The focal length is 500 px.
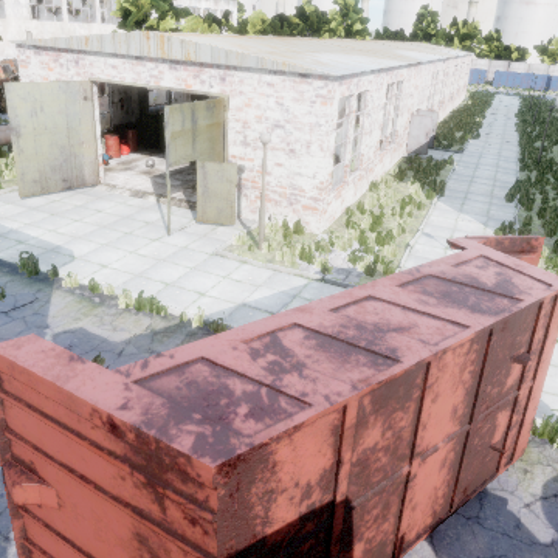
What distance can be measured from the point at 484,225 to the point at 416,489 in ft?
43.7

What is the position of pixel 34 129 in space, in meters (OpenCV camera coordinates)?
(-8.22, -5.11, 16.69)

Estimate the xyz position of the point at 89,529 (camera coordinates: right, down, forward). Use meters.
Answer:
(-1.82, 2.37, 5.27)

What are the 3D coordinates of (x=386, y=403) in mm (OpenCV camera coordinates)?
(1072, 1199, 5039)

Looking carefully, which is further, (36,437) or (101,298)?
(101,298)

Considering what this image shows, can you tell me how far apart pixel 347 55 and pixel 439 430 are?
18.1 m

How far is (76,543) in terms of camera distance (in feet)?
18.1

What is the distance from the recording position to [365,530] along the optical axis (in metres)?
5.83

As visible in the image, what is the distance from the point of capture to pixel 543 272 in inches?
273

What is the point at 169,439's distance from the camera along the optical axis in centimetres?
404

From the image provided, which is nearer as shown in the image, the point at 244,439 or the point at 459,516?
the point at 244,439

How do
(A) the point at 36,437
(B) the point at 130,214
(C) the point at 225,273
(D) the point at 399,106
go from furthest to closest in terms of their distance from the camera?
(D) the point at 399,106 > (B) the point at 130,214 > (C) the point at 225,273 > (A) the point at 36,437

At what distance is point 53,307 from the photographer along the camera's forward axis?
11.5 meters

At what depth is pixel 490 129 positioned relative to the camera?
3602cm

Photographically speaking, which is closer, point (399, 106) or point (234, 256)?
point (234, 256)

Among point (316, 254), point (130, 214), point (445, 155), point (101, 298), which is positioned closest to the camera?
point (101, 298)

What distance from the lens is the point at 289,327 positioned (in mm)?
5498

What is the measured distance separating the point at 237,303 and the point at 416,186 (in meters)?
11.6

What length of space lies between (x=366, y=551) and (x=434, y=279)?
330 cm

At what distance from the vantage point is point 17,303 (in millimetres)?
11488

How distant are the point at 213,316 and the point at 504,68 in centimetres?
8073

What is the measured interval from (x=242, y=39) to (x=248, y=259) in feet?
31.7

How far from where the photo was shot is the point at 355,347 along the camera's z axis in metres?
5.22
